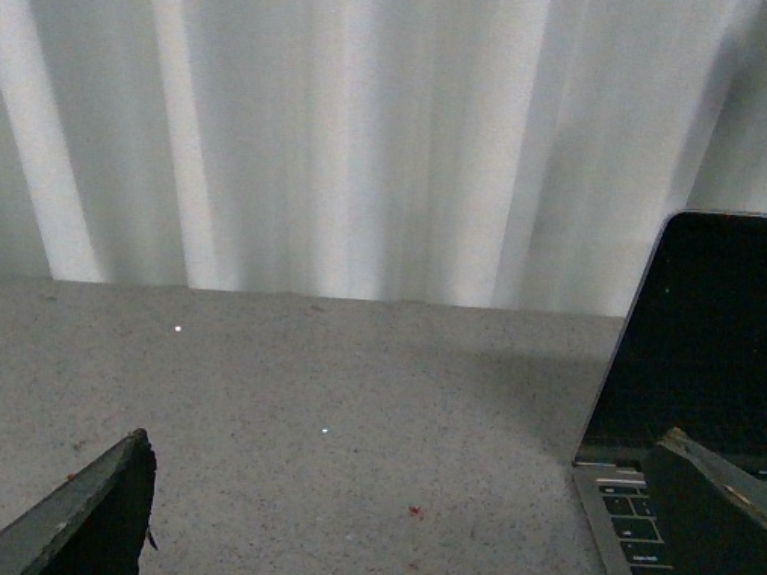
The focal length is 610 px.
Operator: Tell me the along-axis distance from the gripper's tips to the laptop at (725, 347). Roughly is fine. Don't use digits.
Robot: twenty-four centimetres
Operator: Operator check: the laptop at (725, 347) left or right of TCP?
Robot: right
